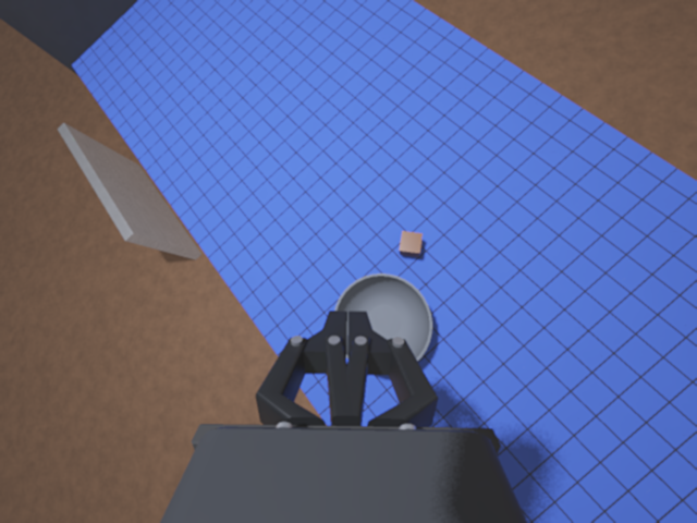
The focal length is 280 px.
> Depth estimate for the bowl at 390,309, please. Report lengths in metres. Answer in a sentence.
From the viewpoint of this photo, the bowl at 390,309 is 0.396 m away.
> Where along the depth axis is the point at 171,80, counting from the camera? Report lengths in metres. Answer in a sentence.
The point at 171,80 lies at roughly 0.581 m from the camera.
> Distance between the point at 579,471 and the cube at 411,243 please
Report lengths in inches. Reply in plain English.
Straight-line distance, the point at 579,471 to the cube at 411,243: 13.0 in.
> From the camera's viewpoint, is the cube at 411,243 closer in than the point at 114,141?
yep
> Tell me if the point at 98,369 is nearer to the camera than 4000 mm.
yep
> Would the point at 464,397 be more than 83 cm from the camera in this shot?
nope
